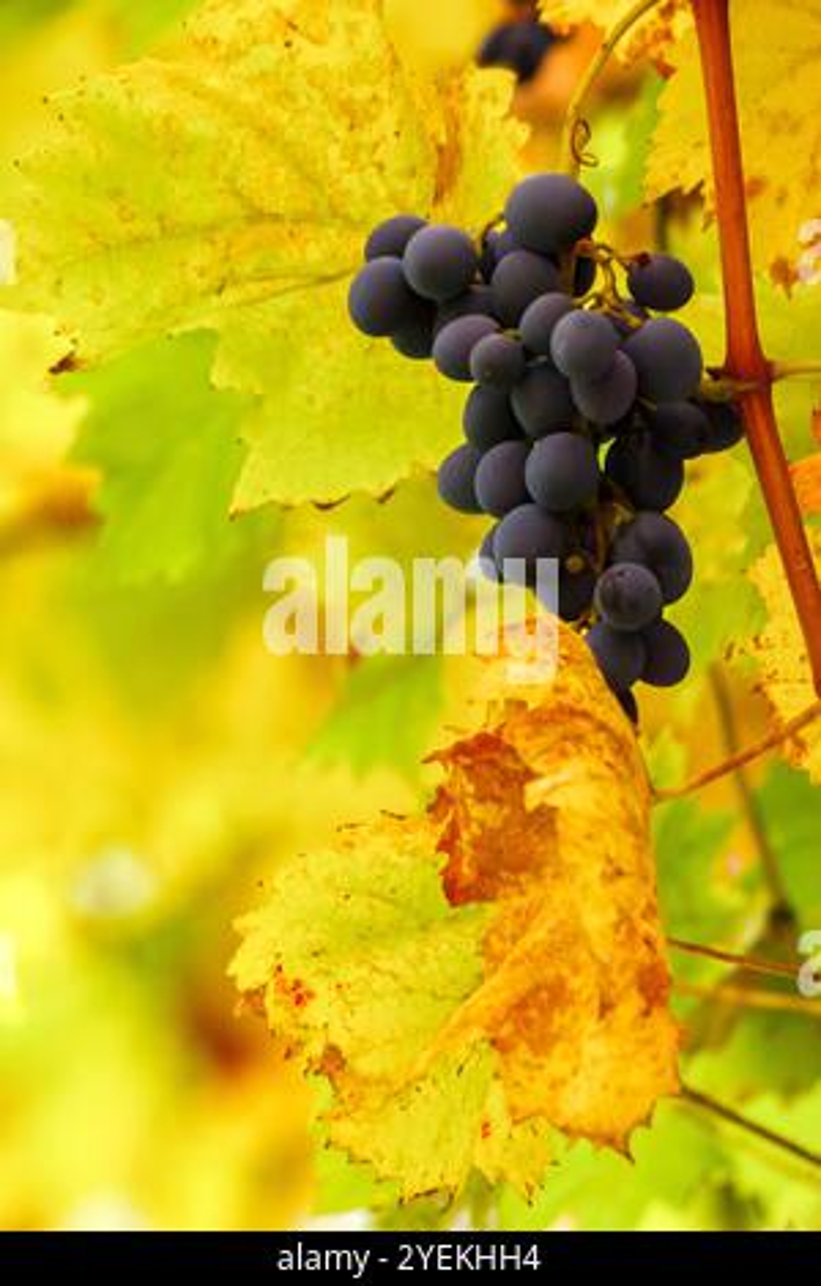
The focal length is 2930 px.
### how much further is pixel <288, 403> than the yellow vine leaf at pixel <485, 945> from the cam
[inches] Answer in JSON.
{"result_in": 5.0}

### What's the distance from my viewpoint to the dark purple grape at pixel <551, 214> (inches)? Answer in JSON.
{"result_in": 19.7}

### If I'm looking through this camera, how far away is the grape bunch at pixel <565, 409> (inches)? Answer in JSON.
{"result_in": 19.8}

